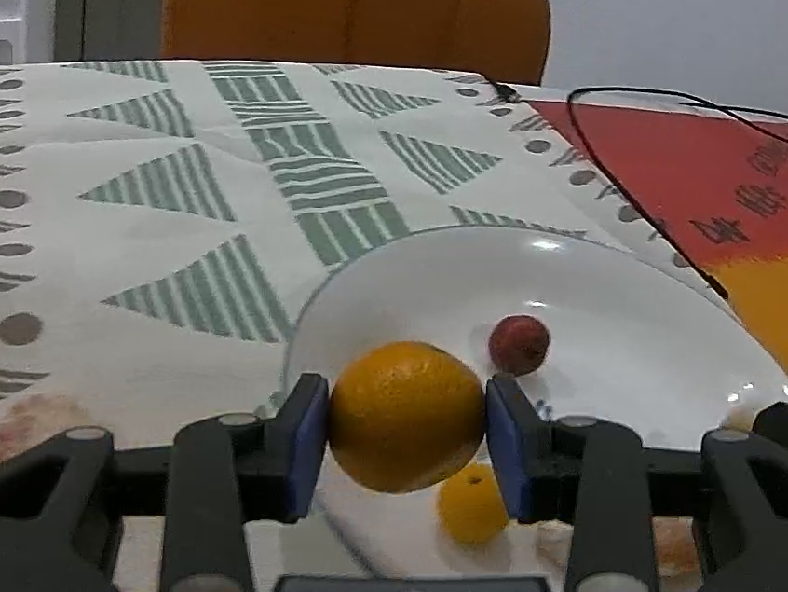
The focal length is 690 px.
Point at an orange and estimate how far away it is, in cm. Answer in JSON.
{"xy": [404, 408], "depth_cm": 12.7}
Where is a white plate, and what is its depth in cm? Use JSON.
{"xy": [647, 353], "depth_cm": 28.3}
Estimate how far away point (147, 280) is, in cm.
27.2
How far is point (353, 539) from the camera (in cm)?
16.1
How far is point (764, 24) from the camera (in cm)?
83.5
